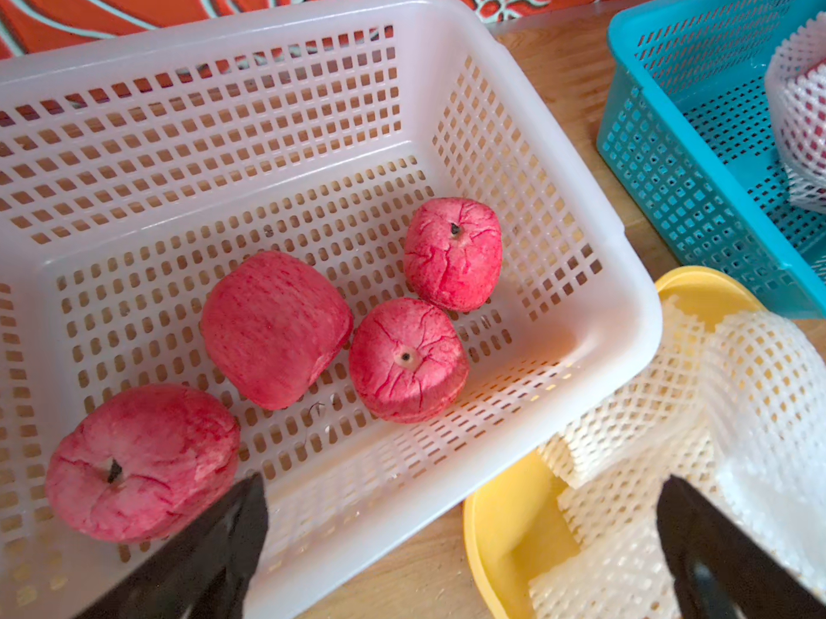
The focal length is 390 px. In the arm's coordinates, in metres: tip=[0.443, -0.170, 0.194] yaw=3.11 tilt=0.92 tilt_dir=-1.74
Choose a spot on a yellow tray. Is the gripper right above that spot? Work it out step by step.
Yellow tray: at (507, 520)
Going straight down, the gripper lands at: (433, 487)
Error right in the picture ≈ 0.058 m
Error up in the picture ≈ -0.021 m
Picture right, in the arm's axes = (cos(yaw), sin(yaw)) = (cos(3.11), sin(3.11)) = (-1.000, 0.032)
Picture up, in the arm's axes = (-sin(yaw), cos(yaw)) = (-0.032, -1.000)
Move = error right × picture right + error up × picture up = 0.058 × (-1.000, 0.032) + (-0.021) × (-0.032, -1.000) = (-0.057, 0.023) m
Target = tip + move = (0.443, -0.170) + (-0.057, 0.023) = (0.386, -0.147) m
Distance to move = √((-0.057)² + 0.023²) = 0.061 m
Lined up (within 0.02 m)? 0.061 ≥ 0.02, so no
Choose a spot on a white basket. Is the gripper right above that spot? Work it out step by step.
White basket: at (613, 276)
Going straight down, the gripper lands at: (433, 487)
Error right in the picture ≈ 0.098 m
Error up in the picture ≈ 0.095 m
Picture right, in the arm's axes = (cos(yaw), sin(yaw)) = (cos(3.11), sin(3.11)) = (-1.000, 0.032)
Picture up, in the arm's axes = (-sin(yaw), cos(yaw)) = (-0.032, -1.000)
Move = error right × picture right + error up × picture up = 0.098 × (-1.000, 0.032) + 0.095 × (-0.032, -1.000) = (-0.101, -0.092) m
Target = tip + move = (0.443, -0.170) + (-0.101, -0.092) = (0.342, -0.262) m
Distance to move = √((-0.101)² + (-0.092)²) = 0.137 m
Lined up (within 0.02 m)? 0.137 ≥ 0.02, so no
